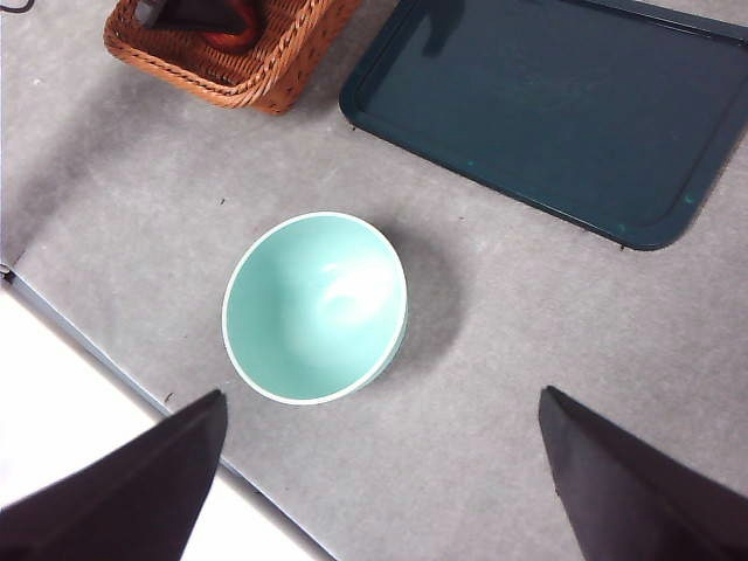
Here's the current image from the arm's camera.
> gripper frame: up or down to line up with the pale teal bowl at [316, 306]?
Down.
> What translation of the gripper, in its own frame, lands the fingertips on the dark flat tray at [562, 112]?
Right 0.122 metres / up 0.047 metres / forward 0.274 metres.
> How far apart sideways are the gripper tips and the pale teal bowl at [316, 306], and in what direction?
Left 0.048 metres.
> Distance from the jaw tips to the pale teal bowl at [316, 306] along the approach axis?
Roughly 0.237 metres.
